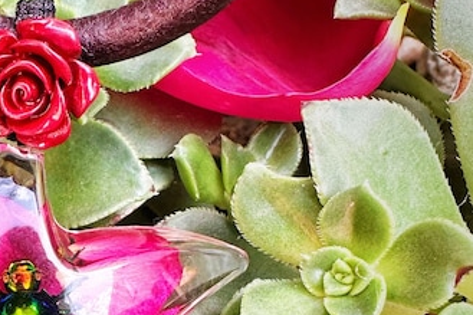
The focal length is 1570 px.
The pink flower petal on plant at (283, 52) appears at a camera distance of 16.8 cm.
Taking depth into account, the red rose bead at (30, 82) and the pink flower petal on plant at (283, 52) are 4.3 cm apart.
